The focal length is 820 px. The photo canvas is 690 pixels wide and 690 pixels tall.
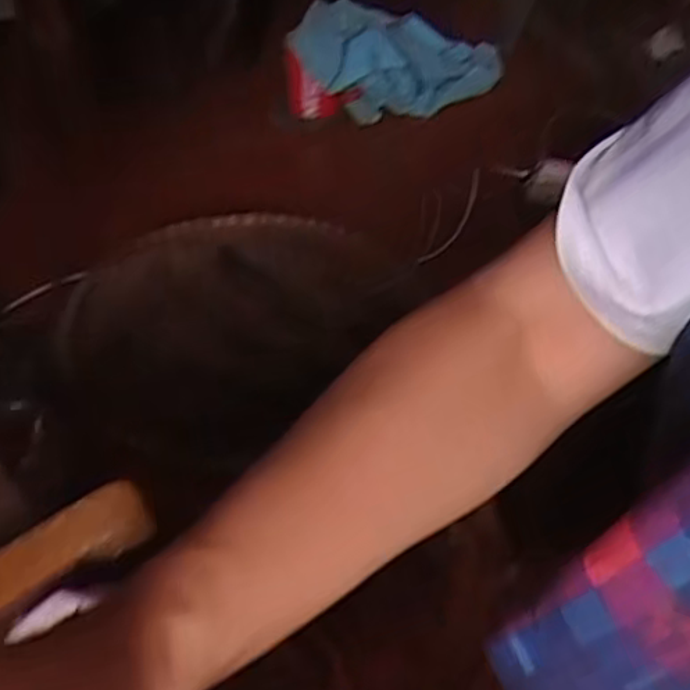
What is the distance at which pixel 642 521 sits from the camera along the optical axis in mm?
224

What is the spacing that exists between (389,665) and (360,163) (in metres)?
0.868

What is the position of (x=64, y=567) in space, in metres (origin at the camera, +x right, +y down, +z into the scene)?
(-0.146, 0.116, 0.429)

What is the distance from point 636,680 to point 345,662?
0.342 ft

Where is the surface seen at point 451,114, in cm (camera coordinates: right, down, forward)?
(14.2, -30.7, 109.1)

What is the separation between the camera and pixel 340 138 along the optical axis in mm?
1055

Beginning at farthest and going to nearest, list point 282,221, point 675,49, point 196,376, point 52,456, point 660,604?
1. point 675,49
2. point 282,221
3. point 196,376
4. point 52,456
5. point 660,604

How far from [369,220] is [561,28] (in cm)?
53.5

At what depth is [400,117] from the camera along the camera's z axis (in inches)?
41.72

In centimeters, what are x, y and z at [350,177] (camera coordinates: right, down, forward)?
(0.7, -22.4, 109.7)

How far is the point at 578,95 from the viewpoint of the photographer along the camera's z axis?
1.174 metres

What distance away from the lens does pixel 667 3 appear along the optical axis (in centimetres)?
118.2

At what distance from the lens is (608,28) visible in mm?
1198

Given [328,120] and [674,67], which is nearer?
[328,120]

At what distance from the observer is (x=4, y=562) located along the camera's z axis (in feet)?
1.409

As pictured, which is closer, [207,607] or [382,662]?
[207,607]

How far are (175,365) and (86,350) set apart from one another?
0.268ft

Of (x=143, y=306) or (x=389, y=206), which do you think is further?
(x=389, y=206)

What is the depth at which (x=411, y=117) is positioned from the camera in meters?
1.063

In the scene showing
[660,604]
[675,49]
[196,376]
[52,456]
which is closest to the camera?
[660,604]

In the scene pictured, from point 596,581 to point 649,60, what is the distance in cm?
114.1

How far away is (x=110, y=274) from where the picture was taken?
0.807 m

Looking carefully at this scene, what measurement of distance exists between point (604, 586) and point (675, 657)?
2.9 cm
